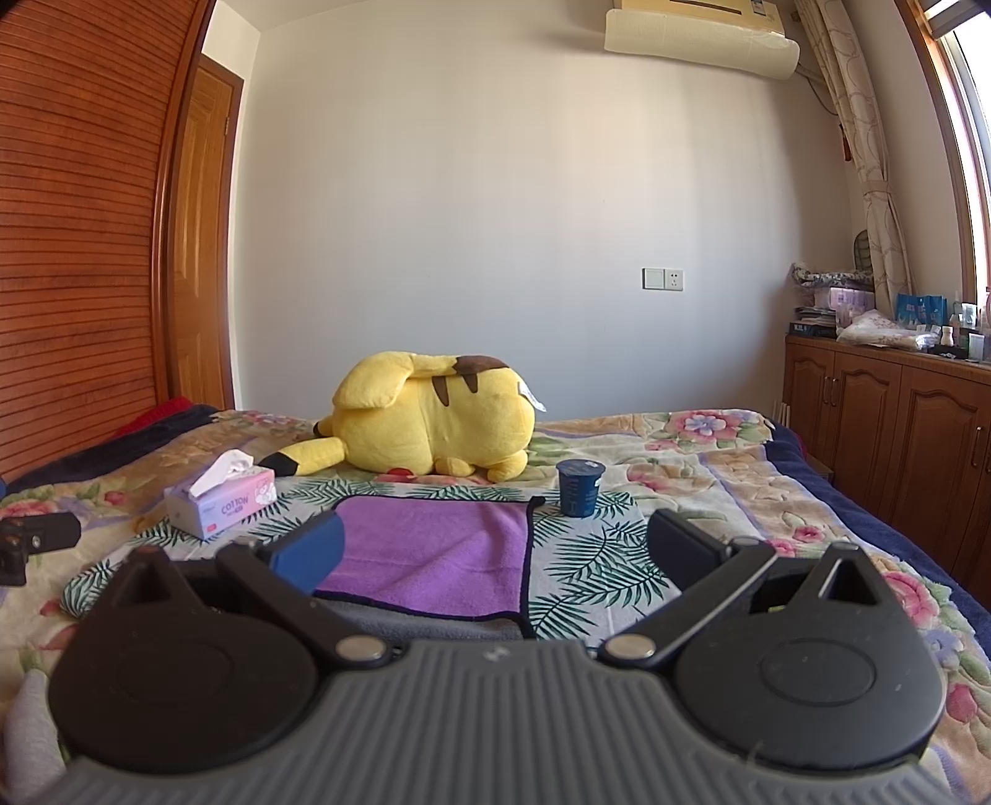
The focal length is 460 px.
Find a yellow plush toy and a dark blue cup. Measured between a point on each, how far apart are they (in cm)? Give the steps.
Yellow plush toy: at (445, 415), depth ≈ 79.5 cm
Dark blue cup: at (580, 476), depth ≈ 57.8 cm
Gap in the image plane ≈ 21.0 cm
Depth gap = 79.5 − 57.8 = 21.7 cm
Total distance = √(gap in the image plane² + depth gap²) = √(21.0² + 21.7²) = 30.2 cm
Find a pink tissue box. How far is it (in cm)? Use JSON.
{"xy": [204, 515], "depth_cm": 47.1}
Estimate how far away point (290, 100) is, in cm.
160.0
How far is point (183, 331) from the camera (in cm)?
150.3
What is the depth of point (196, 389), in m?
1.607
